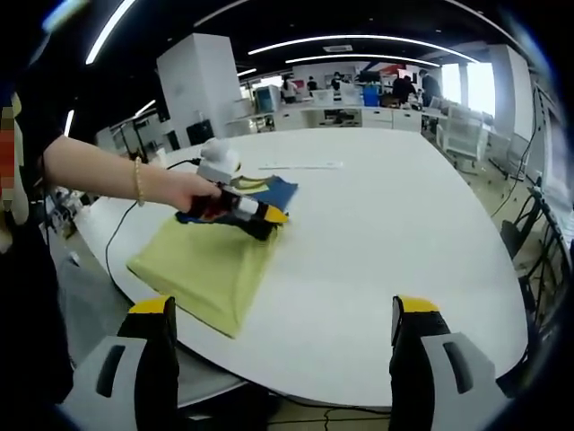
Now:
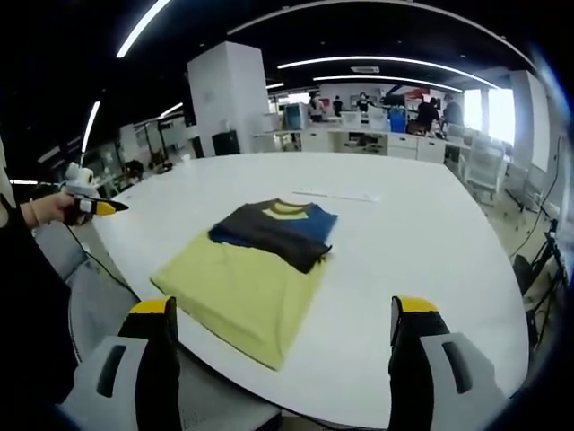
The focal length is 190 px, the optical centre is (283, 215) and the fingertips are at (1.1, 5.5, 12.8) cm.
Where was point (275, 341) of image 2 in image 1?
[232, 309]
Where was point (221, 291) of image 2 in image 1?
[185, 266]
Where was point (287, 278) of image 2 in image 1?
[244, 247]
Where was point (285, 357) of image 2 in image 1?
[241, 324]
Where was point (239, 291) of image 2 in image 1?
[201, 264]
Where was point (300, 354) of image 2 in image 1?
[257, 321]
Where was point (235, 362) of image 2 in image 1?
[196, 331]
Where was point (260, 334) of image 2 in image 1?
[217, 303]
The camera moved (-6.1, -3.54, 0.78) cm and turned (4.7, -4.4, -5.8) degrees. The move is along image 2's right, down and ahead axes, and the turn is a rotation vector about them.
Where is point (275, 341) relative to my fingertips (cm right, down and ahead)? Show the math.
Same point in image 1: (232, 309)
Lens distortion: too large to triangulate
Depth by eye ~ 23.9 cm
Right of the camera ~ -1.1 cm
Down from the camera ~ 18.7 cm
From the fingertips = (right, down, depth) - fingertips = (-1.1, 18.7, 23.9) - (1.1, 5.5, 12.8) = (-2.2, 13.2, 11.1) cm
Between the fingers? no
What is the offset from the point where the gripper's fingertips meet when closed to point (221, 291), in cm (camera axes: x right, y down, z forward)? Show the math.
Same point in image 1: (185, 266)
Lens distortion: too large to triangulate
Depth by eye ~ 33.5 cm
Right of the camera ~ -12.0 cm
Down from the camera ~ 14.6 cm
From the fingertips = (right, down, depth) - fingertips = (-12.0, 14.6, 33.5) - (1.1, 5.5, 12.8) = (-13.1, 9.1, 20.7) cm
Between the fingers? no
